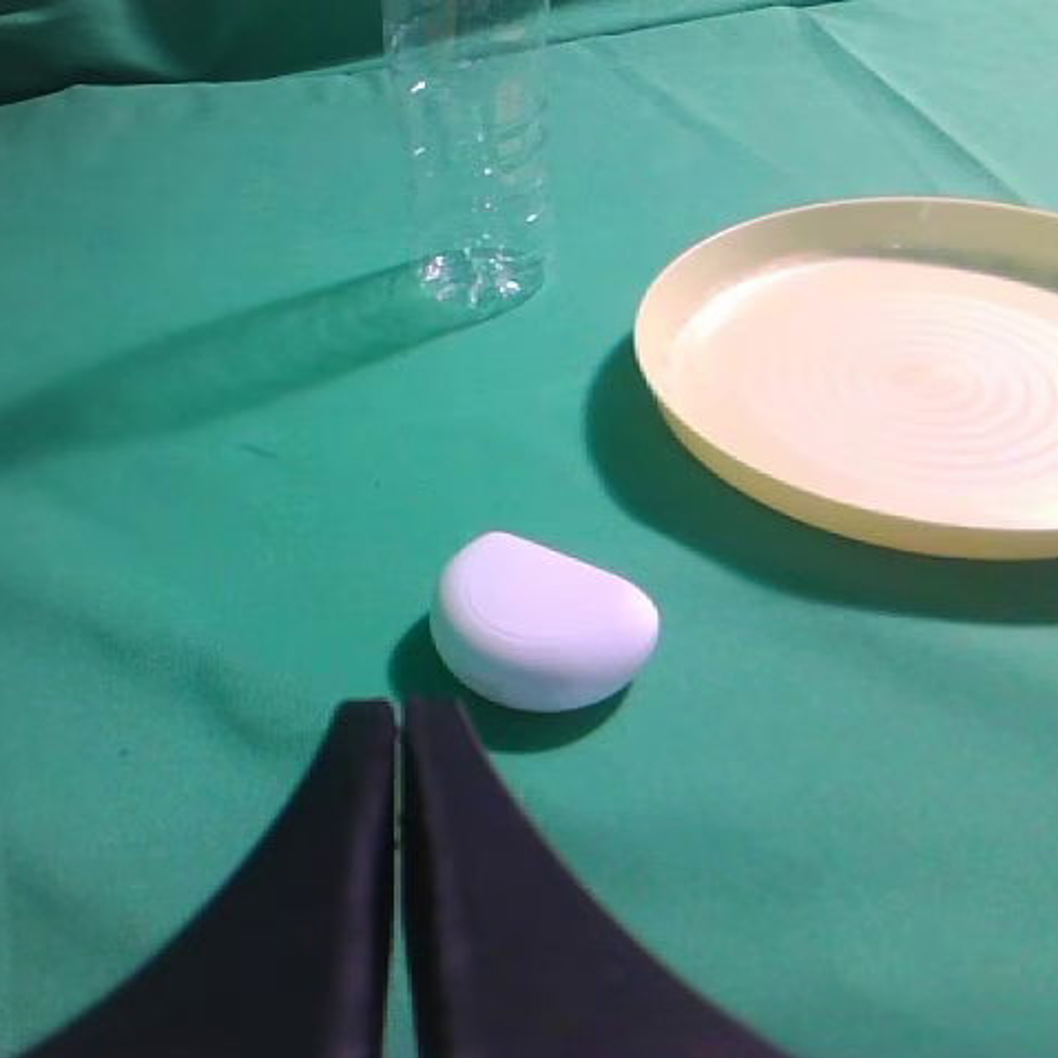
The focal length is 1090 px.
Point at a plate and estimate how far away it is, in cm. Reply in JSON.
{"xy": [895, 375], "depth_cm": 36.1}
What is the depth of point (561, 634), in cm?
26.8
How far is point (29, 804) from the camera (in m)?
0.295
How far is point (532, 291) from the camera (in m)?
0.441
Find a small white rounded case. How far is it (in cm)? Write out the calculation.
Pixel: (541, 620)
Edges: (437, 591), (638, 672)
Apparent span = sqrt((638 - 437)^2 + (672 - 591)^2) = 217 px
Physical span: about 5.5 cm
Distance from the camera = focal length * physical span / apparent span = 1090 * 5.5 / 217 = 27.6 cm
